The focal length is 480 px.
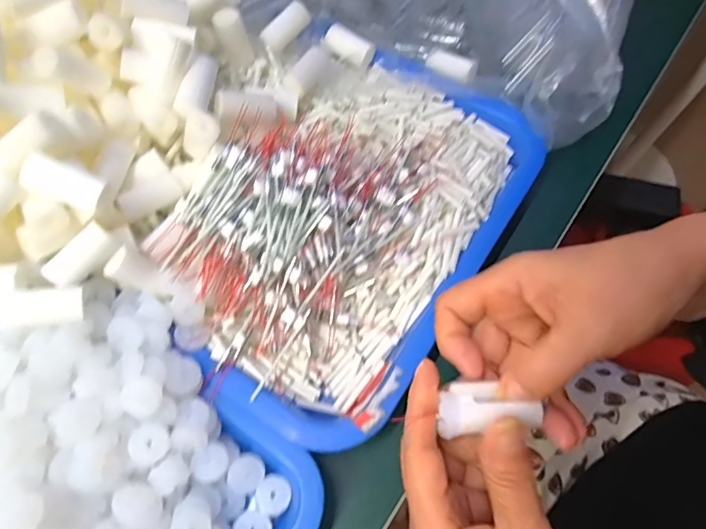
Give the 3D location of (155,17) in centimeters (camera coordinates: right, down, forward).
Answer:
(-12.9, -16.2, 31.5)

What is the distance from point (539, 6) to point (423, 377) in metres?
0.321

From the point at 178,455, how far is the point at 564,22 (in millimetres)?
404

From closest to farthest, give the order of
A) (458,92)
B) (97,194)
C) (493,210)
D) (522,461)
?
(522,461)
(97,194)
(493,210)
(458,92)

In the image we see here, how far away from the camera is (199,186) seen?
1.044ft

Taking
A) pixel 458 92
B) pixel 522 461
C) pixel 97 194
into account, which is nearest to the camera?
pixel 522 461

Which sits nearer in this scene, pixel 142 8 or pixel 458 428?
pixel 458 428

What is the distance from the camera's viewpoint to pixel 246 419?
0.289m

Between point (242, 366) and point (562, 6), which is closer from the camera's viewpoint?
point (242, 366)

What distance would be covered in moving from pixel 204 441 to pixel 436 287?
172 millimetres

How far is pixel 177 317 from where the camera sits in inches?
11.75

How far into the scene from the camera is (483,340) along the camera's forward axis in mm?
260

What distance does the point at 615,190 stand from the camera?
645 mm

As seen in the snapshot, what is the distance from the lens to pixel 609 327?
219mm

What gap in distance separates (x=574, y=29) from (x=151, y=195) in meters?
0.335

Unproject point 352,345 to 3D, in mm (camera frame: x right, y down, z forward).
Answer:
(-1, 55, 327)

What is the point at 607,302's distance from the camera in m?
0.222

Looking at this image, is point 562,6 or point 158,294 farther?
point 562,6

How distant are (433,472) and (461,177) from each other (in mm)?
216

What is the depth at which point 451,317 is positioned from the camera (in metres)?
0.252

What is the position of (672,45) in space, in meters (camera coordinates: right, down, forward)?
(0.342, -0.234, 0.522)

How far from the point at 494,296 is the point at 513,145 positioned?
7.33 inches

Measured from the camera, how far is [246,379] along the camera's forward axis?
0.989ft
